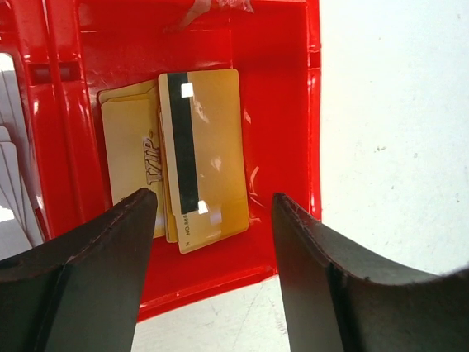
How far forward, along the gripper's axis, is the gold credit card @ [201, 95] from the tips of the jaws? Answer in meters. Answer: 0.083
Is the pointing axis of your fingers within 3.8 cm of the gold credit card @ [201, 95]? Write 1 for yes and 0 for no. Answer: 1
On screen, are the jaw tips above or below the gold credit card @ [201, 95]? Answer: below
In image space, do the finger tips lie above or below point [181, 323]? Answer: above
